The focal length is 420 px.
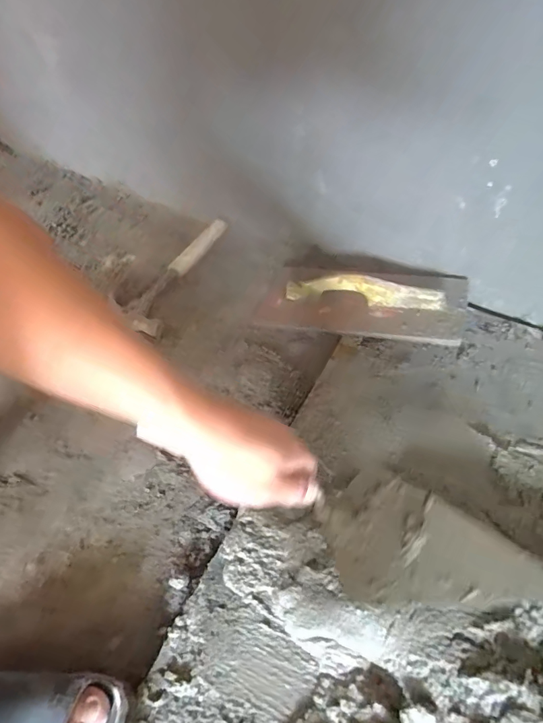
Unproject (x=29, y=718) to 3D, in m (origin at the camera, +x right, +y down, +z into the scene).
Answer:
(-0.206, 0.305, 0.357)

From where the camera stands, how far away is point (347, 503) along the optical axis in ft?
1.353

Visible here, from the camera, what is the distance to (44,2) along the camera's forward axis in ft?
2.409

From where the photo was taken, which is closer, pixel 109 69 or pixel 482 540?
pixel 482 540

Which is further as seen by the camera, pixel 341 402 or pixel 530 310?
pixel 530 310

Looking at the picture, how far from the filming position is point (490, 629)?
365 millimetres

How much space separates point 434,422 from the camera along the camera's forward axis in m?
0.557

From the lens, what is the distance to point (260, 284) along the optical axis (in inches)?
31.47

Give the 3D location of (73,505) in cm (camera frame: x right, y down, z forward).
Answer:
(-25.4, 18.4, 53.7)

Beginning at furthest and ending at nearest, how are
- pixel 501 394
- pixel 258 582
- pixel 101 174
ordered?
pixel 101 174 > pixel 501 394 > pixel 258 582

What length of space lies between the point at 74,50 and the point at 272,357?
2.275 ft

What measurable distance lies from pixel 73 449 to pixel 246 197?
603 millimetres

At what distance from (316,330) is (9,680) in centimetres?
55.0

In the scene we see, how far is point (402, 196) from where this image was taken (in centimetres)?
68.6

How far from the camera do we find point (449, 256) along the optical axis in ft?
2.372

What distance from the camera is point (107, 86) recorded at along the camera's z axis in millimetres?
824

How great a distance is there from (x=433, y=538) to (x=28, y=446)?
0.529m

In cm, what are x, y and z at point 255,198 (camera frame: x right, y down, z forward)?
(-3.3, -34.3, 88.1)

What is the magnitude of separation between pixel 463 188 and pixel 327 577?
540mm

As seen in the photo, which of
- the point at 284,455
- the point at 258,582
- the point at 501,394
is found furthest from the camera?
the point at 501,394

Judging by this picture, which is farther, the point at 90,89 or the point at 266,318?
the point at 90,89

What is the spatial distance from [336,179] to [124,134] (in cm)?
47.6

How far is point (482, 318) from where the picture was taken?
669 mm
